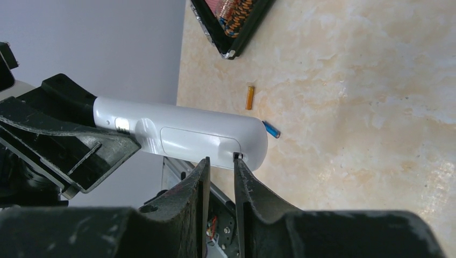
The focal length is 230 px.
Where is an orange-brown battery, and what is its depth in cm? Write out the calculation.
Location: (250, 91)
Edges: (248, 110), (251, 86)
Apparent span = √((251 − 248)² + (110 − 86)²) = 24 px
Real span ≈ 4.4 cm
Distance = focal length × real span ÷ apparent span = 230 × 4.4 ÷ 24 = 42.2 cm
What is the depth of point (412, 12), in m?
0.23
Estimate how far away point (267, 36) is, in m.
0.39
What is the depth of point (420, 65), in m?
0.23
